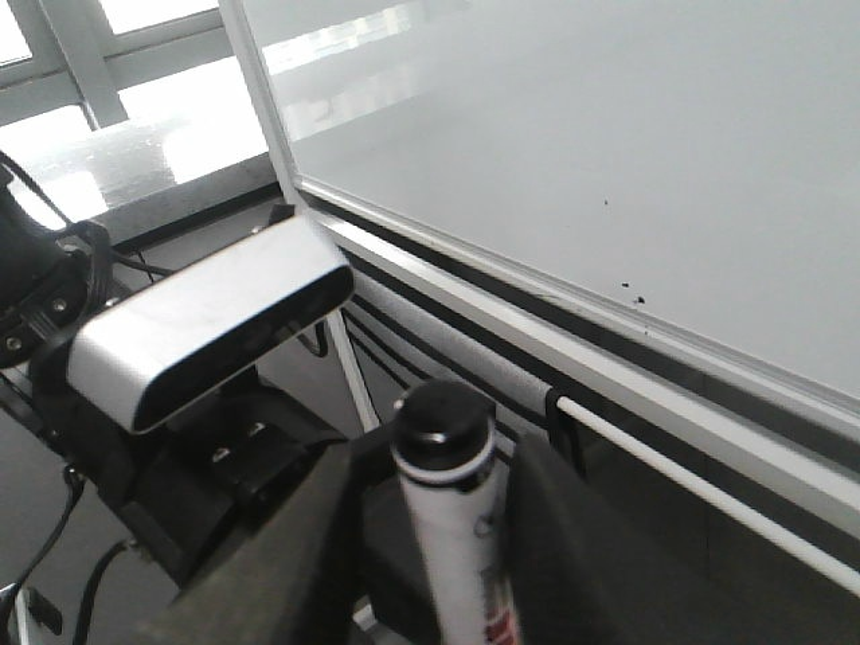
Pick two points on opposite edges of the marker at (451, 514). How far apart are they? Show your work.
Actual size: about 1.3 cm
Edge pixels: (412, 519), (500, 510)
Size in the image = sqrt((500 - 412)^2 + (519 - 510)^2) = 88 px
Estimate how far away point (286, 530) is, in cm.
8.2
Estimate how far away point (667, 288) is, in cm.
33.4
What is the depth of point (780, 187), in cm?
25.9
